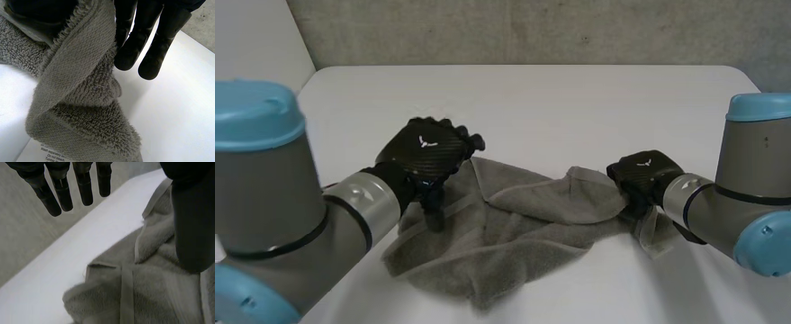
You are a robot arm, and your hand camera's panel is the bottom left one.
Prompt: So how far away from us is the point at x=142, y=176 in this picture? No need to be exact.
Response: 82 cm.

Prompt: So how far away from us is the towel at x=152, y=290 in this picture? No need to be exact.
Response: 19 cm.

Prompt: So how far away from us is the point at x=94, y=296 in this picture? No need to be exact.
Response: 22 cm.

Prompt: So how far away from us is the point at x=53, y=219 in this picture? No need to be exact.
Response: 67 cm.

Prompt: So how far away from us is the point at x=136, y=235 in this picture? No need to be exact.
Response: 32 cm.

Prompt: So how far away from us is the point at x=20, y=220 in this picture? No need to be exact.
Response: 58 cm.

